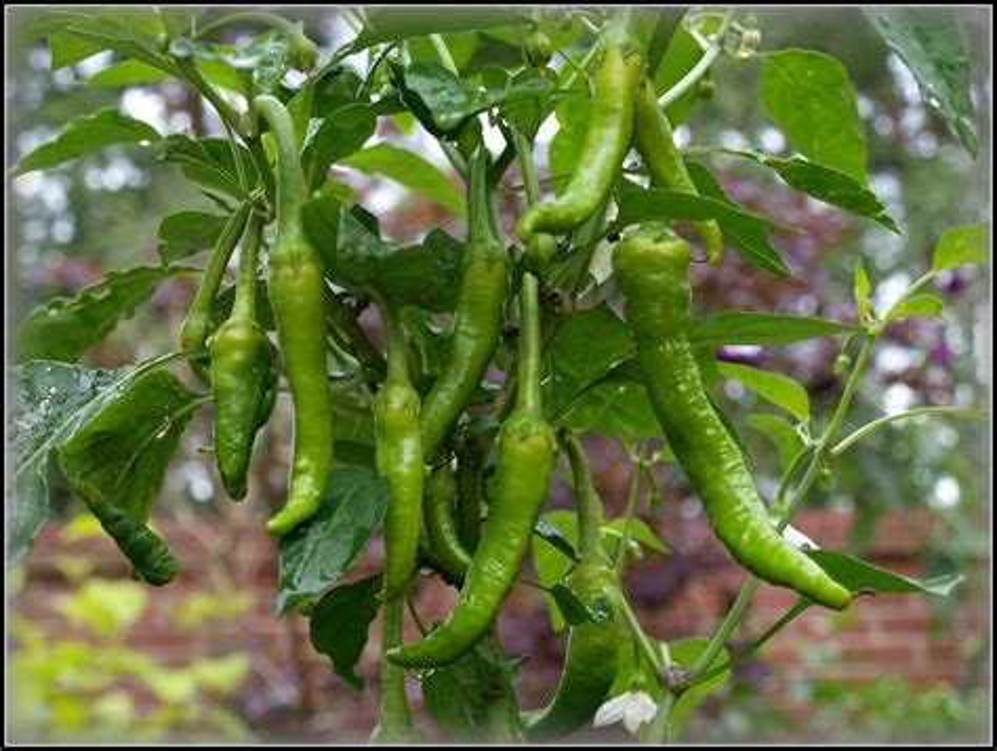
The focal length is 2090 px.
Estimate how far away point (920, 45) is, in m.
0.648
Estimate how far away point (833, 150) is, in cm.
80.1
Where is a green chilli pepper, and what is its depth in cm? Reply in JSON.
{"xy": [299, 327], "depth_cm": 61.3}
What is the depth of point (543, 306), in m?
0.648
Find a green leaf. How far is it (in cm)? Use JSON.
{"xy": [131, 465], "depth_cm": 67.4}
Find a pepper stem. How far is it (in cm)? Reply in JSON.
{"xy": [528, 346], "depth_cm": 63.0}
